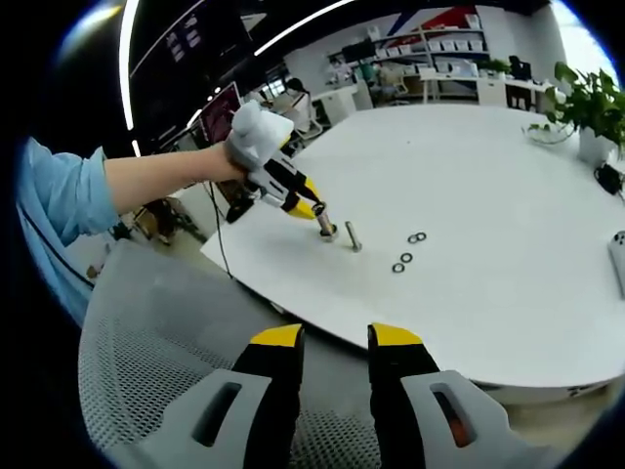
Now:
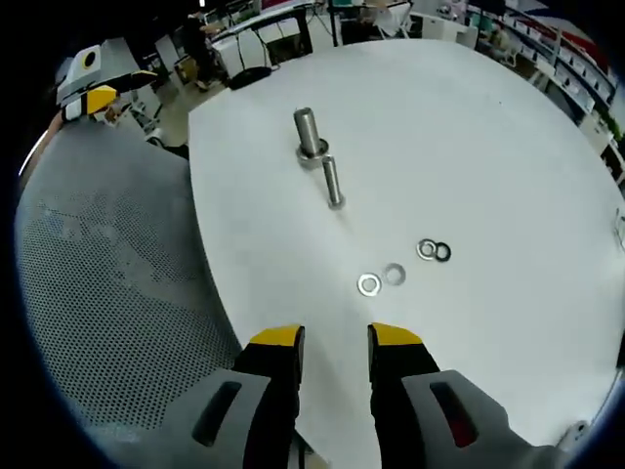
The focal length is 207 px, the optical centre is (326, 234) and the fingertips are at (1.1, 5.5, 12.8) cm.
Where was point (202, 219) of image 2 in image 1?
[274, 298]
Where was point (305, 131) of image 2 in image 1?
[322, 220]
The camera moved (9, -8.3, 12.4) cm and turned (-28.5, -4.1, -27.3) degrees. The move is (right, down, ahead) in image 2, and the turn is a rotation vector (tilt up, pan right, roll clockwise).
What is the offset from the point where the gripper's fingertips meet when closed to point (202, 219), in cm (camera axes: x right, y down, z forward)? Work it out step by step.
Match in image 1: (274, 298)
Lens distortion: too large to triangulate
Estimated depth ≈ 22.2 cm
Right of the camera ≈ -15.3 cm
Down from the camera ≈ -1.8 cm
Offset = (right, down, depth) − fingertips = (-15.3, -1.8, 22.2) − (1.1, 5.5, 12.8) = (-16.4, -7.3, 9.4) cm
Between the fingers? no
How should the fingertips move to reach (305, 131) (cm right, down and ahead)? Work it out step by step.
Match in image 1: (322, 220)
Lens distortion: small
With the camera's turn undone = (322, 220) rotated by (28.5, 4.1, 27.3) degrees = (373, 111)
Disparity in x = 373 − 305 = 68 px
Pixels from centre = 373 − 326 = 47 px
Depth = (focal length × move right − pixels from centre × move ahead) ÷ disparity = (207 × 9 − 47 × 12.4) ÷ 68 = (1863 − 582.8) ÷ 68 = 1280.2 ÷ 68 = 18.8 cm
Right of the camera ≈ -2.1 cm
Down from the camera ≈ -10.3 cm
Offset = (right, down, depth) − fingertips = (-2.1, -10.3, 18.8) − (1.1, 5.5, 12.8) = (-3.2, -15.8, 6.0) cm
Between the fingers? no
